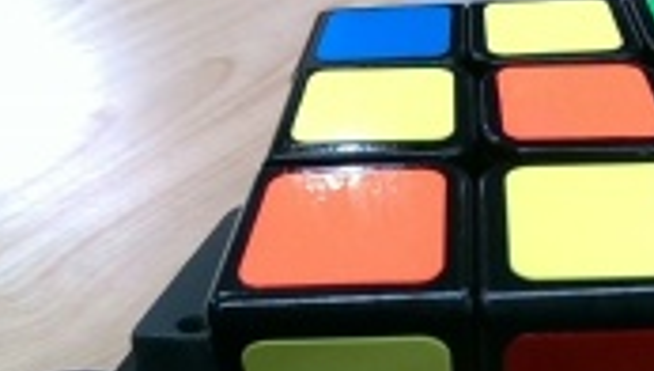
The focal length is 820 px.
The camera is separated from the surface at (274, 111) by 25.8 cm.
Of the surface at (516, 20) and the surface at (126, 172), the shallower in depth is the surface at (516, 20).
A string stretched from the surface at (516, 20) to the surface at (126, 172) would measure 16.7 cm.
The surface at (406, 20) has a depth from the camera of 10.0 cm.
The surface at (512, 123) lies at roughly 7.8 cm from the camera.
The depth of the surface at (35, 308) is 21.0 cm.
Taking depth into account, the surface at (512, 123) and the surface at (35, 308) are 16.2 cm apart.
